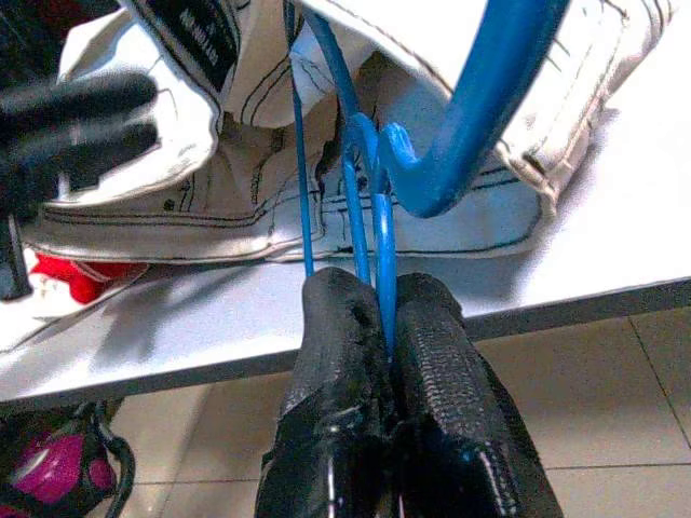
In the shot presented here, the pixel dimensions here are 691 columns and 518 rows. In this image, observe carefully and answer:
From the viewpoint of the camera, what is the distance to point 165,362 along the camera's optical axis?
239 mm

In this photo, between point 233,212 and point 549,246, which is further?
point 233,212

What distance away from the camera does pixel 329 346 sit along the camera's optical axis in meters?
0.064

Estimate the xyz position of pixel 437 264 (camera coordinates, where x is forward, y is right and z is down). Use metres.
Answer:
(0.203, 0.043, 0.005)

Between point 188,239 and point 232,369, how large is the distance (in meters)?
0.106

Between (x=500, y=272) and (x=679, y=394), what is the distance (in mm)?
788

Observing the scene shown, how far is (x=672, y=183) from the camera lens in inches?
6.99

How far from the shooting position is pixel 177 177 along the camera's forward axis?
0.245 metres

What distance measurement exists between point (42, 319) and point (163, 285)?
0.400ft

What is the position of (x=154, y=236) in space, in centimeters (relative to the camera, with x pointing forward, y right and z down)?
(28.3, -12.5, -1.2)

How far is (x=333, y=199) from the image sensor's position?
26.4 centimetres

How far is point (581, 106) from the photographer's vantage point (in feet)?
0.503

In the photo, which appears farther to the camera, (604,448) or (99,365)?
(604,448)

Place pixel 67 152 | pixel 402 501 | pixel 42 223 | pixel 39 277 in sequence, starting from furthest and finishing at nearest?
pixel 39 277
pixel 42 223
pixel 67 152
pixel 402 501

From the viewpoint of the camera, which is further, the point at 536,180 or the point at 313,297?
the point at 536,180

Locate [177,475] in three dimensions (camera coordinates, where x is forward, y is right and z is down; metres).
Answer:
(1.078, -0.420, 0.550)

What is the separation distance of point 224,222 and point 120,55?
14.9cm

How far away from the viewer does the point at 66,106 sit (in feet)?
0.638

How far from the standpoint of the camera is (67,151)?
0.193 metres

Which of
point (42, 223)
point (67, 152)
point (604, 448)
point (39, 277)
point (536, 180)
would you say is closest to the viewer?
point (536, 180)

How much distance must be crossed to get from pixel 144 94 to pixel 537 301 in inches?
7.64

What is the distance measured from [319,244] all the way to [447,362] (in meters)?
0.188

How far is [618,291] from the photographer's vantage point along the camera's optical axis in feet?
0.510
